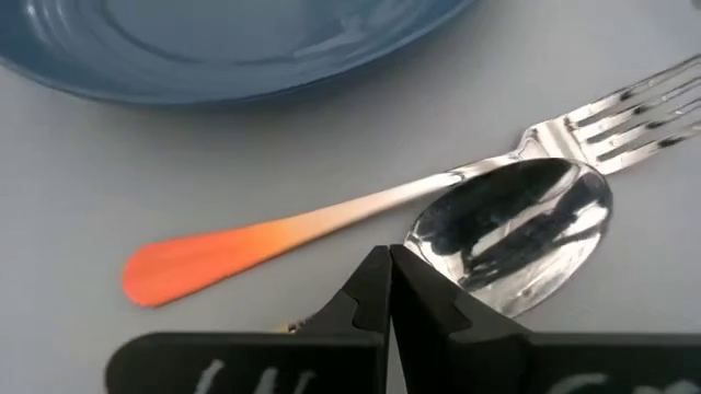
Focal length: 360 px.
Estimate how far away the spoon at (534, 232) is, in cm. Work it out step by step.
Real size ≈ 4.2 cm
Edge pixels: (466, 182), (579, 266)
Size in the image = sqrt((579 - 466)^2 + (266 - 182)^2) = 141 px
Depth = focal length * real size / size in the image = 360 * 4.2 / 141 = 10.7 cm
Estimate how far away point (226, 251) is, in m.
0.119
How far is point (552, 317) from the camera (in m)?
0.103
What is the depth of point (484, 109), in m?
0.129
